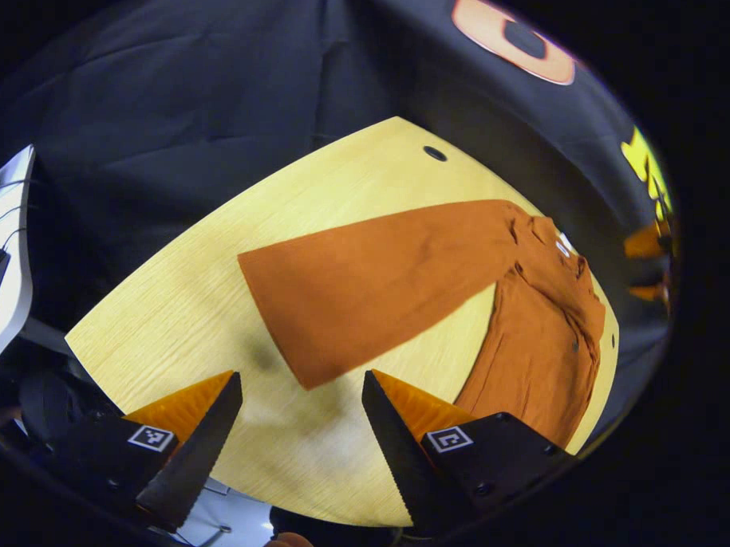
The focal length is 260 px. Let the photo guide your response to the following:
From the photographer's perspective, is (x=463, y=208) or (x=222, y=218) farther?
(x=463, y=208)

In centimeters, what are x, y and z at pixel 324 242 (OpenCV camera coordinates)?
(-3.7, -3.2, 23.0)

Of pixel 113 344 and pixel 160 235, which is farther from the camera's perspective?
pixel 160 235

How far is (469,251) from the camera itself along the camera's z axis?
303 millimetres

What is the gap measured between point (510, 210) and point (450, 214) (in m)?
0.190

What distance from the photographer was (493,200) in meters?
0.408

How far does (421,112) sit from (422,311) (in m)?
0.562

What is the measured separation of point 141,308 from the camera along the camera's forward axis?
135mm

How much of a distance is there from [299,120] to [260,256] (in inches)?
20.78

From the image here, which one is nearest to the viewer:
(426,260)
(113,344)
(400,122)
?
(113,344)

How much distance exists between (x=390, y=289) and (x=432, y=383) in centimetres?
10.4

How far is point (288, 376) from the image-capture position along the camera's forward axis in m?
0.158

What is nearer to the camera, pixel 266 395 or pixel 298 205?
pixel 266 395

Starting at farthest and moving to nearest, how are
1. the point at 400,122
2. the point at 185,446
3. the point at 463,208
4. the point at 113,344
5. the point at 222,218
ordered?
1. the point at 400,122
2. the point at 463,208
3. the point at 222,218
4. the point at 113,344
5. the point at 185,446

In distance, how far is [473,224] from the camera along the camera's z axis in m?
0.337

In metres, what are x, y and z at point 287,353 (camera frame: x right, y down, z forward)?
(-0.053, 0.065, 0.167)

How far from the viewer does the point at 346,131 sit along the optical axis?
23.27 inches

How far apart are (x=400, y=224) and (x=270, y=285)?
16.3 cm

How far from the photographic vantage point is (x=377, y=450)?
0.500 ft

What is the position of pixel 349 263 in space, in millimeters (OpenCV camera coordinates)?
(-14, -10, 228)

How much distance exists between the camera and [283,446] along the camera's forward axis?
0.129 metres

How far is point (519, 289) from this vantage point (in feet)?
1.014

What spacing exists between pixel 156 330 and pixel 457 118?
67.7cm
